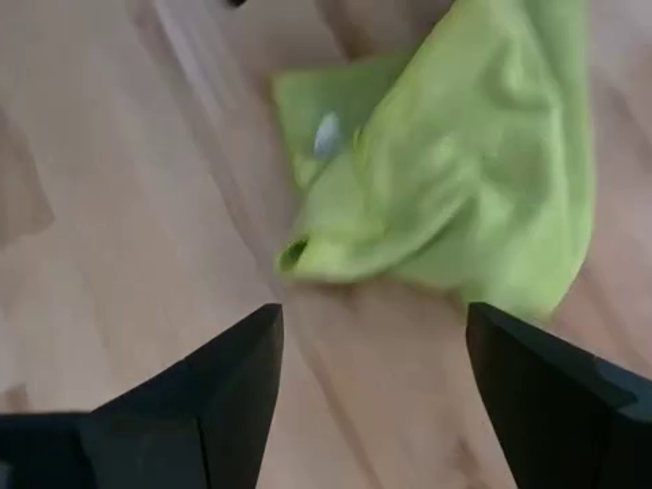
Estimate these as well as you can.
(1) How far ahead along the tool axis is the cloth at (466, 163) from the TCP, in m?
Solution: 0.115 m.
